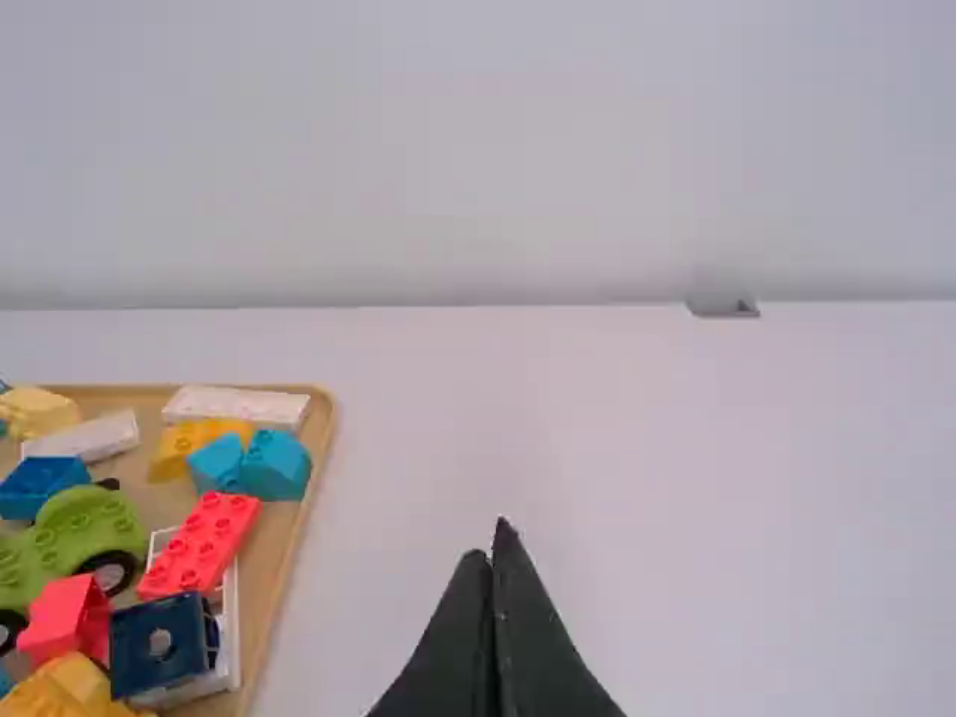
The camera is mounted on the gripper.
Question: Moving forward 3.6 cm along where it's aimed, does the hand stay short of the yellow wheeled block at column 67, row 687? (Y/N)
Answer: Y

Question: I need to center on the teal block at column 217, row 462. Shift left or right?
Answer: left

Question: How far is the red block at column 194, row 560 in front of your fingers, counting only the direction they point?
Answer: about 14.2 cm

Question: sideways offset the yellow wheeled block at column 67, row 687 vs gripper
Answer: 16.9 cm left

Question: how far is the teal block at column 217, row 462 in front of gripper along the direction its pointing
Answer: about 20.4 cm

